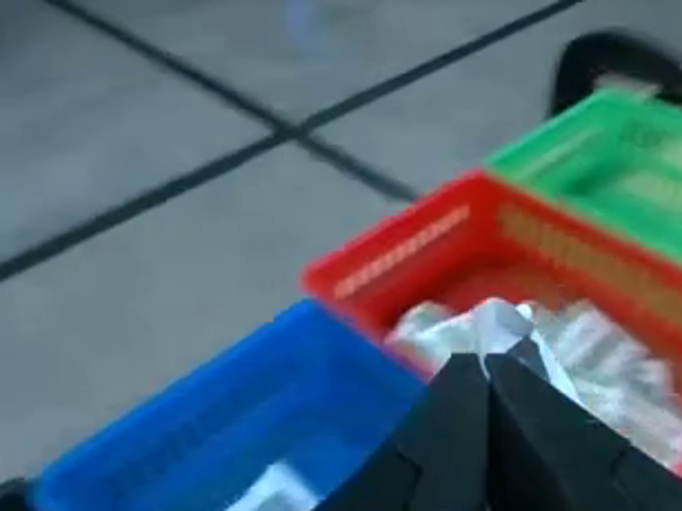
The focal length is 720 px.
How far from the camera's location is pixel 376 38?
9.003 feet

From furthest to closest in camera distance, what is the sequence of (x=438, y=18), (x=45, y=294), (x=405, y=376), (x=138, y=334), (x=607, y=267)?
(x=438, y=18), (x=45, y=294), (x=138, y=334), (x=607, y=267), (x=405, y=376)

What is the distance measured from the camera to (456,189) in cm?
32.2

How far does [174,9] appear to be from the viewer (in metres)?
3.077

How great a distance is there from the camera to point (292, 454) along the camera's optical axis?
11.07 inches

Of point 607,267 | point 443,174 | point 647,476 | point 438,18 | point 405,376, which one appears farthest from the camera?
point 438,18

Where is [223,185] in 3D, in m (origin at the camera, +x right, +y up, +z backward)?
(-0.318, 0.192, -2.029)

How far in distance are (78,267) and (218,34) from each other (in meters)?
1.399

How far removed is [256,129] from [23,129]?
733 millimetres

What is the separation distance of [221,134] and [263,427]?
2057mm

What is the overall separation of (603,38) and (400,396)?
328 mm

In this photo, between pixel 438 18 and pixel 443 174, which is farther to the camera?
pixel 438 18

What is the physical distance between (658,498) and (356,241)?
236 millimetres

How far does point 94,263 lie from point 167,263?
179 mm

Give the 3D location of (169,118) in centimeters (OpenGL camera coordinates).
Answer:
(-53.4, 43.2, -235.4)

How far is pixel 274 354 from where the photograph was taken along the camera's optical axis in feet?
0.861

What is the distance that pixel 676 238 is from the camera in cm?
36.6

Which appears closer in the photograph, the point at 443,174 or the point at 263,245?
the point at 263,245

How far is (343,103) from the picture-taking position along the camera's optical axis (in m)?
2.363

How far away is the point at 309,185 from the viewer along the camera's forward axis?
6.557ft

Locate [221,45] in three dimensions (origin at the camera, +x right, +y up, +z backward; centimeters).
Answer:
(-44.2, 78.6, -276.8)

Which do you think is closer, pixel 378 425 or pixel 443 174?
pixel 378 425

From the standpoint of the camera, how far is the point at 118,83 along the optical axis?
2580mm
